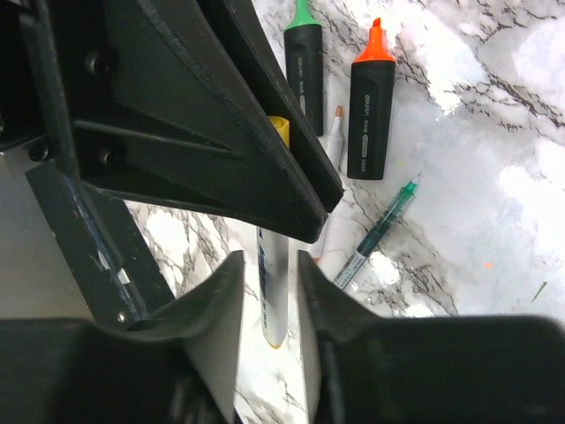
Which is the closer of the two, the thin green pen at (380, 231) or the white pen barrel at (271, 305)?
The white pen barrel
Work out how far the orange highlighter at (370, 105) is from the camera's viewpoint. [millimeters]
Approximately 214 mm
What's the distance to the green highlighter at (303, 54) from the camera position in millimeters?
Approximately 230 mm
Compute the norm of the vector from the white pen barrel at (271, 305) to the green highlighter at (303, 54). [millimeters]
Approximately 171 mm
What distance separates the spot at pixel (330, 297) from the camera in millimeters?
Approximately 93 mm
